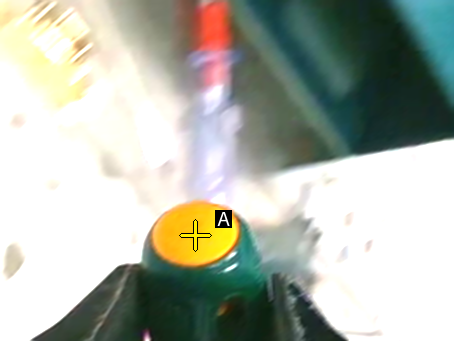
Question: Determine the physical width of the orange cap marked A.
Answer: 17 millimeters

